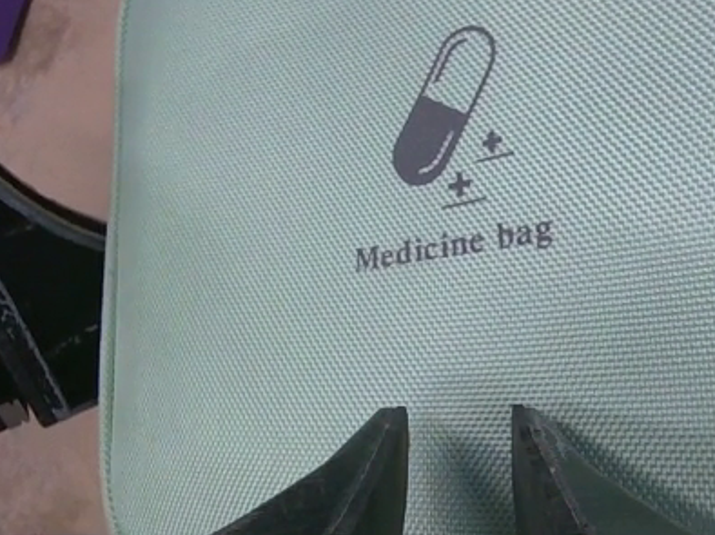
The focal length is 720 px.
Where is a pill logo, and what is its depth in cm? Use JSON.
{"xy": [458, 73], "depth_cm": 16.5}
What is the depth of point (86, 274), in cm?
23.6
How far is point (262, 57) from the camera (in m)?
0.197
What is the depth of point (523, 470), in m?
0.118
